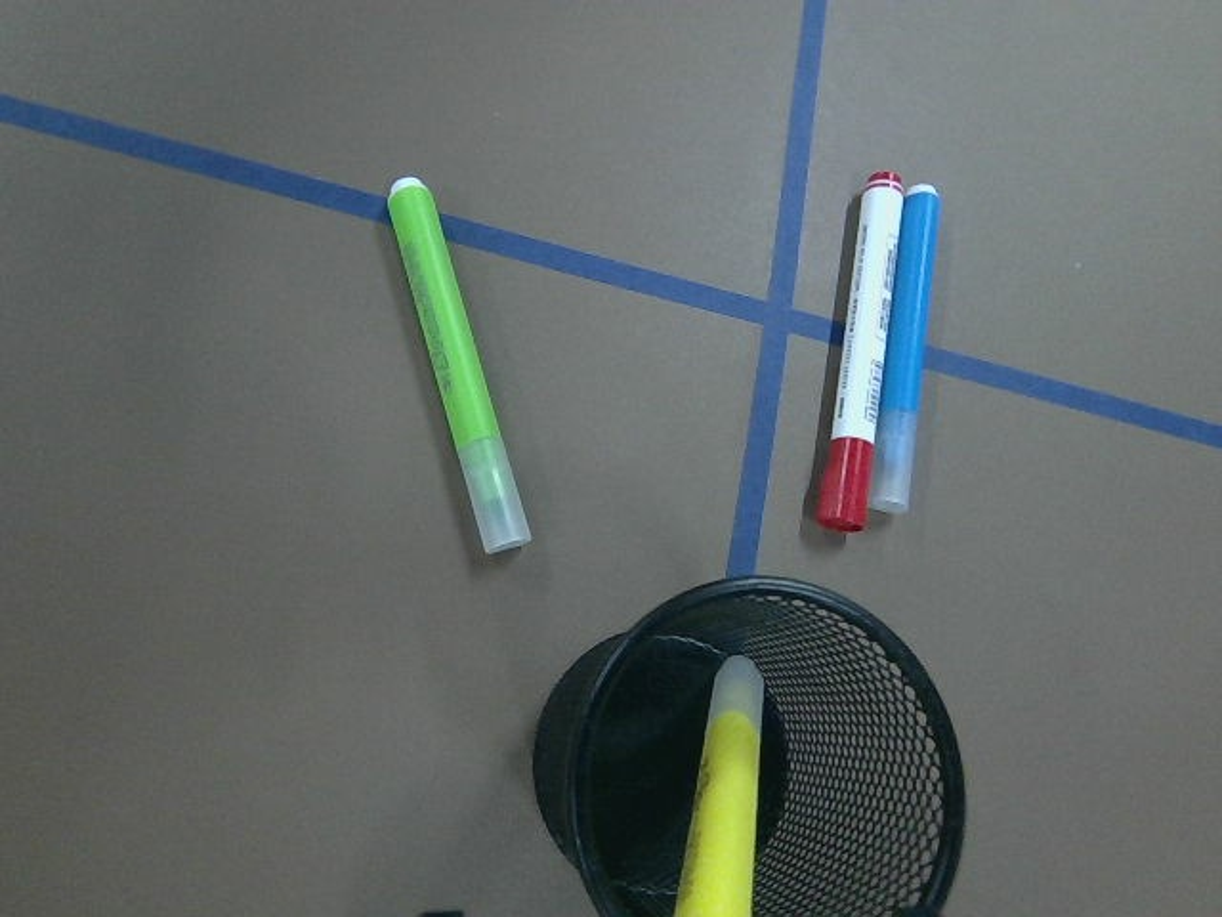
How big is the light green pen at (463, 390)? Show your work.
Actual size ≈ 13.2 cm
Endpoints: (402, 178), (509, 547)
Size in the image = √((509 - 402)² + (547 - 178)²) = 384 px
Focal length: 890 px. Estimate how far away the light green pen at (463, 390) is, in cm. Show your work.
Depth = focal length × actual size / size in the image = 890 × 13.2 / 384 = 30.6 cm
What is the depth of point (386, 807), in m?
0.265
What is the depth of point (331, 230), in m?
0.309
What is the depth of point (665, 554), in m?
0.302
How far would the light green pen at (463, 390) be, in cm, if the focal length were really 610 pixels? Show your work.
Depth = focal length × actual size / size in the image = 610 × 13.2 / 384 = 21.0 cm
